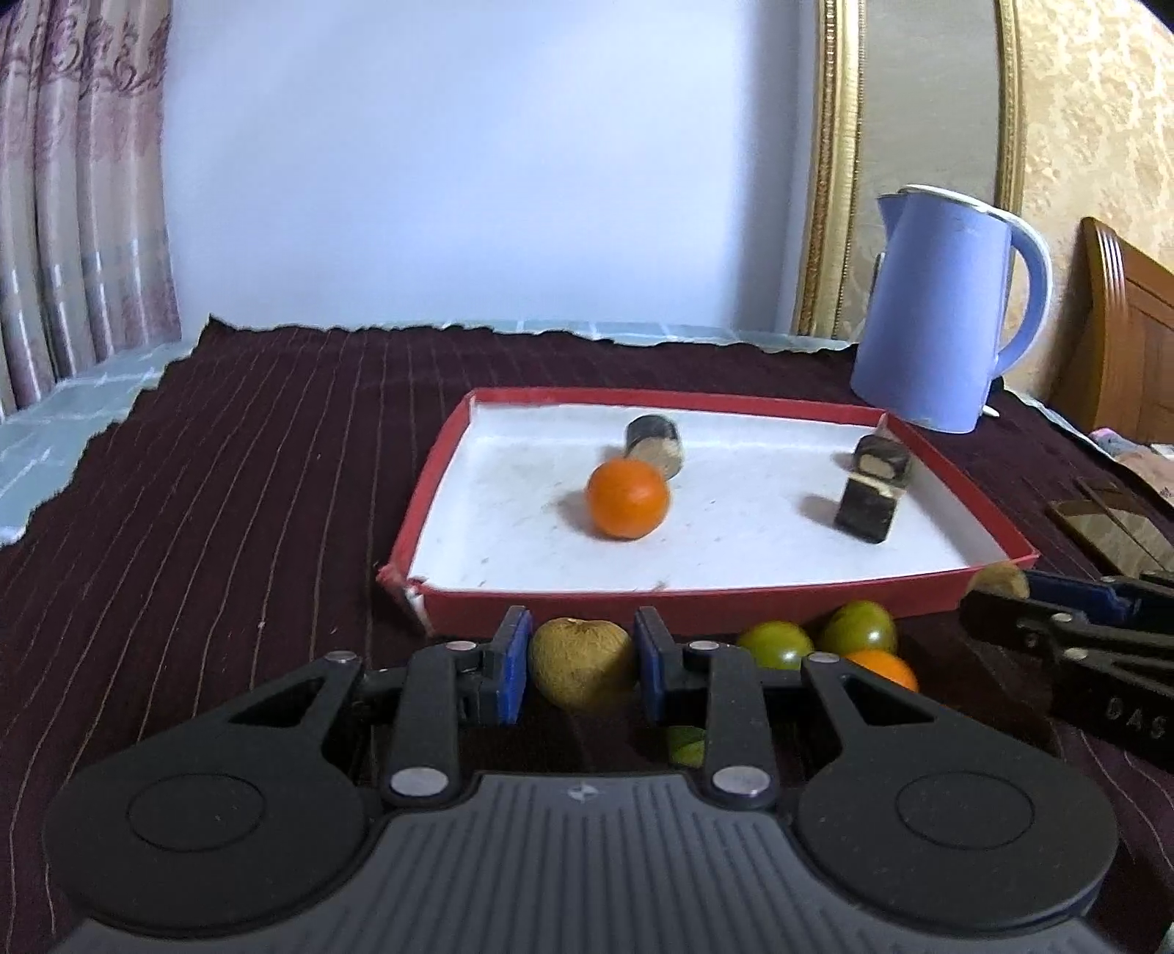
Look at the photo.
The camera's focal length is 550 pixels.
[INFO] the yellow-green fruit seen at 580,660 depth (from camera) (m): 0.128
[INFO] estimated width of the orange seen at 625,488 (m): 0.042
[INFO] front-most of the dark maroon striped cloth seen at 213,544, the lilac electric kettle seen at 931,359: dark maroon striped cloth
